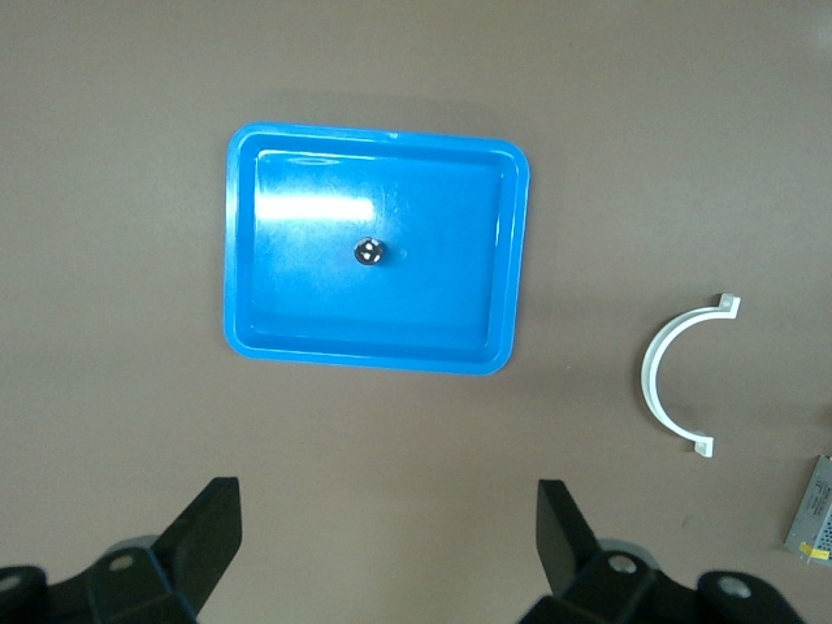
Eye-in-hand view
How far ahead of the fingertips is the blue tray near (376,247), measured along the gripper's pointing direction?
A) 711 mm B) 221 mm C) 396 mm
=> C) 396 mm
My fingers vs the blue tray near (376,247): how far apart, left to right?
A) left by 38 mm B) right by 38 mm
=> A) left by 38 mm
